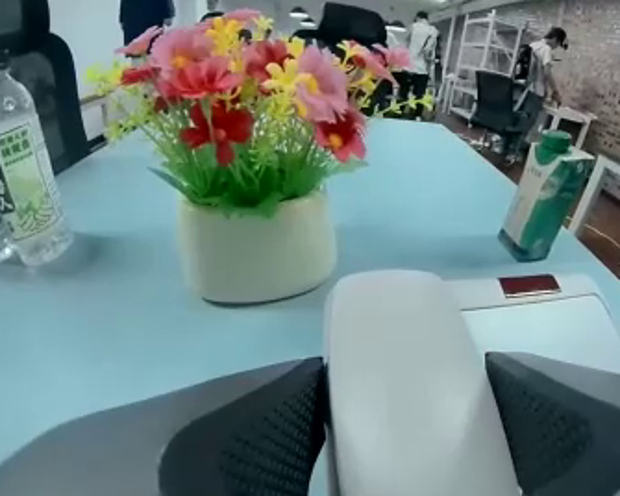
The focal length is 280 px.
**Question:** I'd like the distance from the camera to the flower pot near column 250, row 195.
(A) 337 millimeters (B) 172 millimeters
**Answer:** B

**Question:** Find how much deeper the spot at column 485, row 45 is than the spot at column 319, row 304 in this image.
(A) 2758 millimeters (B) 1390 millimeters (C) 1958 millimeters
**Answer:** A

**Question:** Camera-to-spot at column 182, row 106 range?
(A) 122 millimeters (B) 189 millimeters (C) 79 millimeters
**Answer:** A

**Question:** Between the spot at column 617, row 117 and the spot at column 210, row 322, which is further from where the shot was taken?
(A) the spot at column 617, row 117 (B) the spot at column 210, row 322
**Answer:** A

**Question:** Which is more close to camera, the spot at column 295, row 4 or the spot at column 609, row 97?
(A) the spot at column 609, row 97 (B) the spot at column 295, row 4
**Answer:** A

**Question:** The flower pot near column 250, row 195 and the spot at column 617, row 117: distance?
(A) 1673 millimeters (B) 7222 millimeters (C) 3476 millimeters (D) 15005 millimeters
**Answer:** C

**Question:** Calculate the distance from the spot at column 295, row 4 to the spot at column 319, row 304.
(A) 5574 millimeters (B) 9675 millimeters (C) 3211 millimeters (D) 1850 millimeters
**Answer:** A

